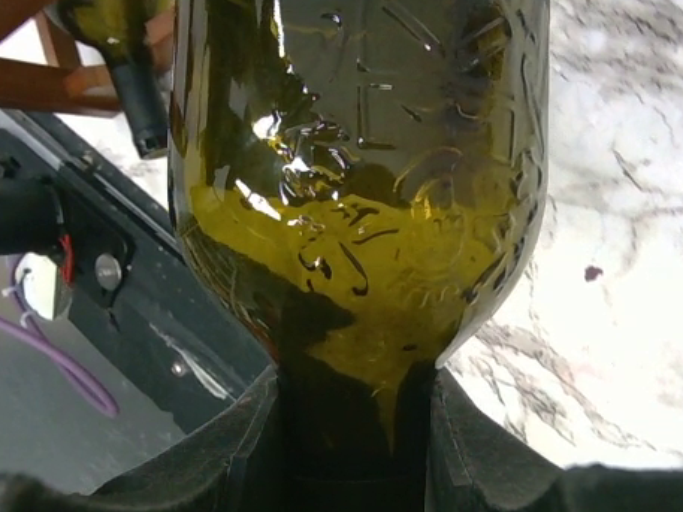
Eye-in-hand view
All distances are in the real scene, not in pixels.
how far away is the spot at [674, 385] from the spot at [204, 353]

Approximately 32.6 cm.

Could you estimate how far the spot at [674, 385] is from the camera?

Approximately 27.9 cm.

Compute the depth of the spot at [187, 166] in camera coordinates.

Approximately 10.8 cm.

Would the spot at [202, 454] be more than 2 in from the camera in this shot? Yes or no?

Yes.

